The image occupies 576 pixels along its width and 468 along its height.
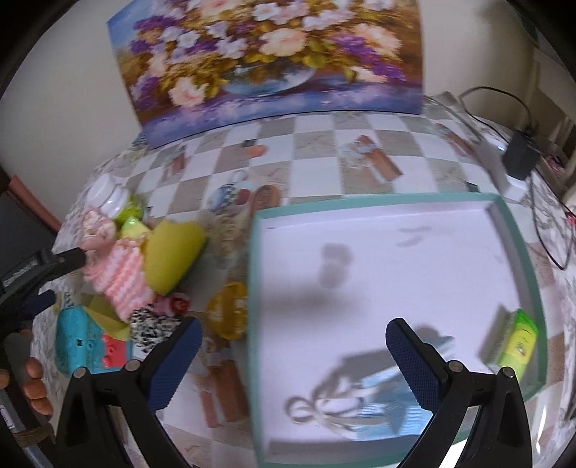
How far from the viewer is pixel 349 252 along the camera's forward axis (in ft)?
0.670

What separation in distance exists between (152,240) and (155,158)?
0.296 m

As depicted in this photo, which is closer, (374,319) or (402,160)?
(374,319)

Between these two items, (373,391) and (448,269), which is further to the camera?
(448,269)

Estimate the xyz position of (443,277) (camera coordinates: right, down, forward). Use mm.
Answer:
(145, 23, 176)

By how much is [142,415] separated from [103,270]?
0.219 m

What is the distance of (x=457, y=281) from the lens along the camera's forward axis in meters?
0.171

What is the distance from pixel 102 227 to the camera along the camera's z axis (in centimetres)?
20.0

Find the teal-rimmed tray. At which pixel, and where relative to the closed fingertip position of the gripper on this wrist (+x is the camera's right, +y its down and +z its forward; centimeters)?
(254,288), offset (-3.2, -0.8, 5.0)

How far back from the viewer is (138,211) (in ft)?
0.858

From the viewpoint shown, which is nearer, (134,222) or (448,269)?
(448,269)

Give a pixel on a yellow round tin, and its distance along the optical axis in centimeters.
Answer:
[227, 310], 18.6 centimeters

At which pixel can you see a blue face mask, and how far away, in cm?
(382,403), 13.5 cm

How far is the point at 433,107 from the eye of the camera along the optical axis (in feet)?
1.018

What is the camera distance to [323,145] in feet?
0.930

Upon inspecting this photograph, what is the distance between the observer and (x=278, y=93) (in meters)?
0.315

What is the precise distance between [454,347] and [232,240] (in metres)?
0.253

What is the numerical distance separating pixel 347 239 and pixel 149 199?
1.063 feet

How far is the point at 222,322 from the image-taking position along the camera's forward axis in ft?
0.600

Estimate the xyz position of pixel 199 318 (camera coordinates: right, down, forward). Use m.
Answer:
(-0.095, 0.066, 0.206)

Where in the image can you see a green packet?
(518, 342)
